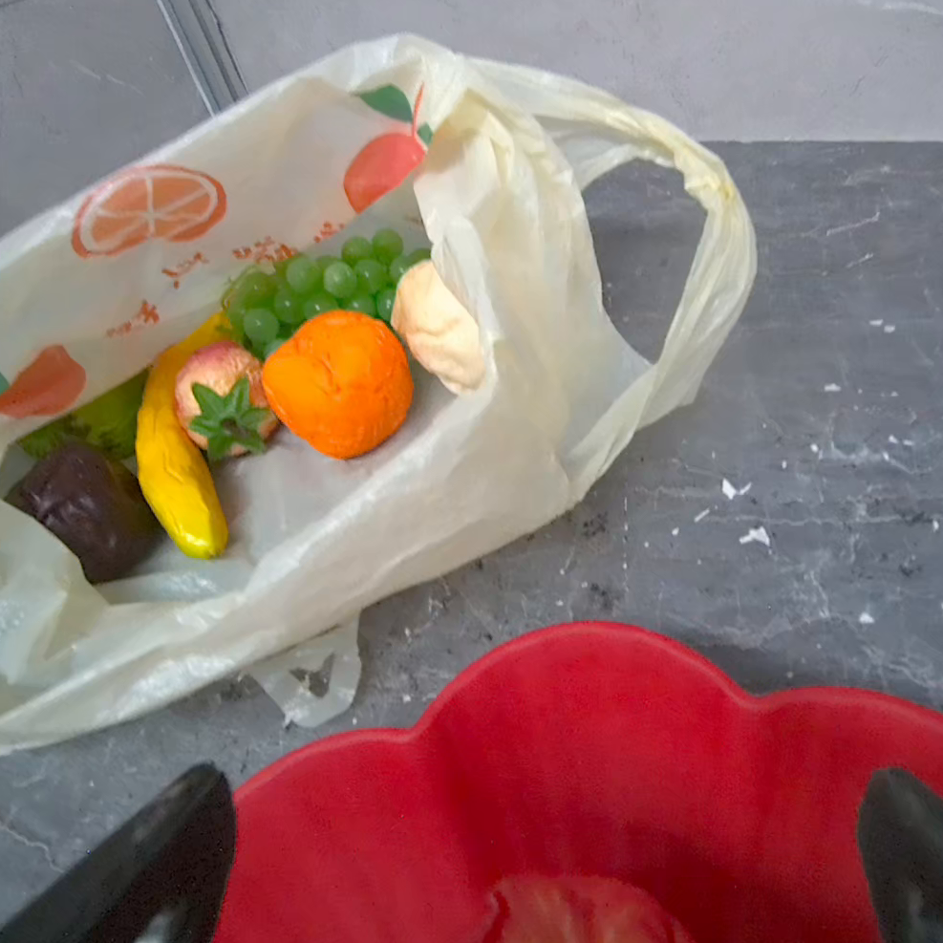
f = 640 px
**Q: fingertip offset to the red apple located at <587, 935> in gripper frame in millimeters?**
11 right, 97 down and 31 forward

**Where does the banana located at <179, 467> sit, left or right, with respect to the gripper?**
left

**Is the strawberry located at <223, 398> left or right of the robot hand?**
left

**What distance separates the banana located at <179, 467> from the camera in millimeters? Number only.**
299

**How much reach is still needed along the approach axis to get level with the strawberry located at <223, 398> in millimeters? Number only.**
225

